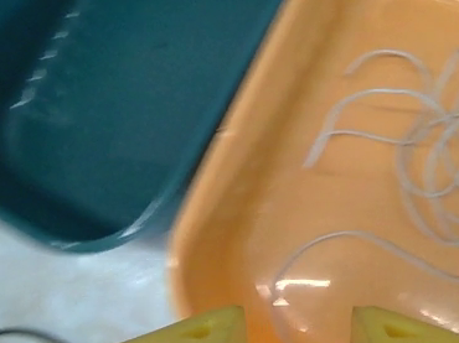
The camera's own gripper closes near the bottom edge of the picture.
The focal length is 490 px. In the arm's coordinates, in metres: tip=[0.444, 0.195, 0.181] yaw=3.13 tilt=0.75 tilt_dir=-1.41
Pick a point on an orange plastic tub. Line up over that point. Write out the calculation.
Orange plastic tub: pixel (259, 118)
Spot straight below the gripper: (347, 305)
Gap right in the image: about -0.037 m
Gap up in the image: about 0.089 m
Image right, in the arm's axes = (cos(yaw), sin(yaw)) = (cos(3.13), sin(3.13)) = (-1.000, 0.012)
Image up, in the arm's axes = (-sin(yaw), cos(yaw)) = (-0.012, -1.000)
Move = gap right * image right + gap up * image up = -0.037 * (-1.000, 0.012) + 0.089 * (-0.012, -1.000) = (0.036, -0.089) m
Goal = tip + move = (0.444, 0.195) + (0.036, -0.089) = (0.480, 0.106) m
Length of the move = sqrt(0.036^2 + (-0.089)^2) = 0.096 m
Lined up before moving (within 0.02 m)? 0.096 >= 0.02, so no
